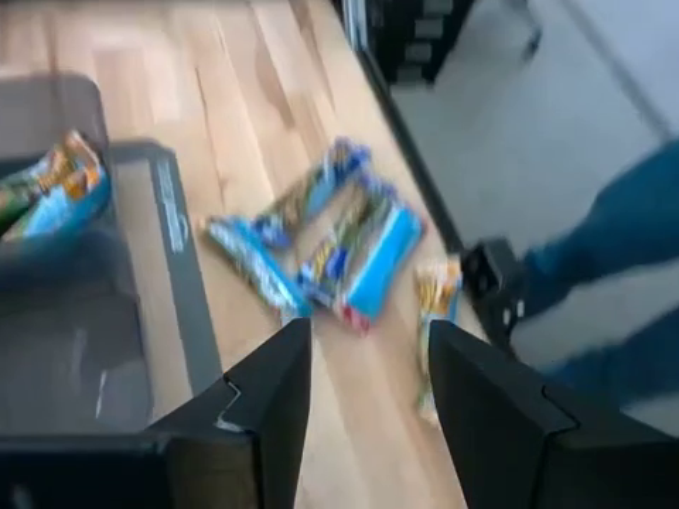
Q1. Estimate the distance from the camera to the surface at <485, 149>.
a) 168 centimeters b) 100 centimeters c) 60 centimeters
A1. a

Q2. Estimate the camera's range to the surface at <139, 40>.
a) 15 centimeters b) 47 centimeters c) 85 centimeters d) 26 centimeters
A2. b

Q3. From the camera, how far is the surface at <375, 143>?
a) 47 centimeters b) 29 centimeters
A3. a

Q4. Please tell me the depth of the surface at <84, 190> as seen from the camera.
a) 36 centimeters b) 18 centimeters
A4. a

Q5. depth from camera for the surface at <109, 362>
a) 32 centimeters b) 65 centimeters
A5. a

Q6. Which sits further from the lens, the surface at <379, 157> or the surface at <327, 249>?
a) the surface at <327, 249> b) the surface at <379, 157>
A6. b

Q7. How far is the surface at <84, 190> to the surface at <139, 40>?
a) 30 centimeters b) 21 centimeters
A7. b

